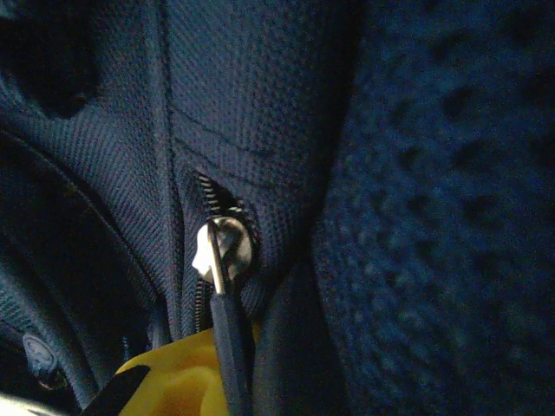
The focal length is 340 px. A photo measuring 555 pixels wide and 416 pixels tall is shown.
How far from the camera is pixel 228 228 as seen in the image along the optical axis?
9.0 cm

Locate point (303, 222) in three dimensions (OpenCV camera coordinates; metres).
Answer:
(0.007, 0.004, 0.085)

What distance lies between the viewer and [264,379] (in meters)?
0.061

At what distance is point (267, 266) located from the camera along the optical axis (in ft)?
0.292

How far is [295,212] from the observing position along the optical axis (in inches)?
3.27

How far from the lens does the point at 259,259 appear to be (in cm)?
8.9

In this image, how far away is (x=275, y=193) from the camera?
0.081 metres

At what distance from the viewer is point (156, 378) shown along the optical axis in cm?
6.1

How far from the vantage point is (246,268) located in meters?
0.090

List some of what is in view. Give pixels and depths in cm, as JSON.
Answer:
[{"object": "silver zip slider", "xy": [224, 247], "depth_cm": 8.8}]
